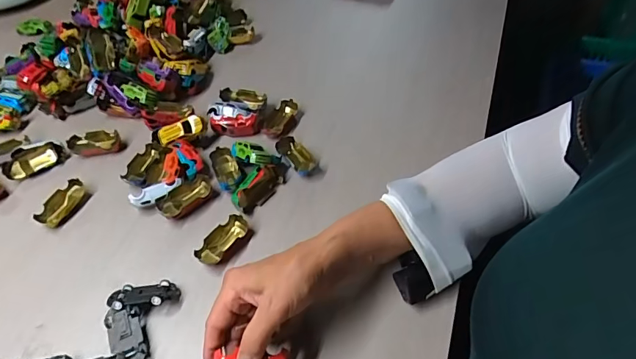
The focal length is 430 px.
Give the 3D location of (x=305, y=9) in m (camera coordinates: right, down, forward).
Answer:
(-0.025, -0.325, 0.829)

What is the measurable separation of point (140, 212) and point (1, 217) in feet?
0.605

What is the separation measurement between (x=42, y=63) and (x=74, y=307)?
1.359ft

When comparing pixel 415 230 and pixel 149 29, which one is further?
pixel 149 29

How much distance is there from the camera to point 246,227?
0.492 m

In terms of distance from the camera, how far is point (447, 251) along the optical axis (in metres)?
0.400

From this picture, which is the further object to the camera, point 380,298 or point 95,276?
point 95,276

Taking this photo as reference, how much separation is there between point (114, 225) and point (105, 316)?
4.99 inches

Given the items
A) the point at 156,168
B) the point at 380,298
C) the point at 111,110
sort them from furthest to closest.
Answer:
1. the point at 111,110
2. the point at 156,168
3. the point at 380,298

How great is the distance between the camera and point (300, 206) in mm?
506

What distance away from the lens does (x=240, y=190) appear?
491mm

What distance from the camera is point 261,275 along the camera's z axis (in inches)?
14.41

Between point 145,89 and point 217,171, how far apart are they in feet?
0.542

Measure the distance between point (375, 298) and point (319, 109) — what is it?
0.931 feet

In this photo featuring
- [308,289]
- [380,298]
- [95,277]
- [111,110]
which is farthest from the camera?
[111,110]

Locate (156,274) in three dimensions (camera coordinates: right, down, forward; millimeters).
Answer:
(-172, 101, 460)

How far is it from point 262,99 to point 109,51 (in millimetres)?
247

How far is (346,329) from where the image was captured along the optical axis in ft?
1.327

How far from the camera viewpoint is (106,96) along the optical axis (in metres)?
0.614

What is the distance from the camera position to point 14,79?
2.109ft

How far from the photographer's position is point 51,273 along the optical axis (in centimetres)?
48.5

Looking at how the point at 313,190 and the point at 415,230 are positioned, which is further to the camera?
the point at 313,190

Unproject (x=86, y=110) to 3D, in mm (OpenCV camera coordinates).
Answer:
(-336, -100, 627)
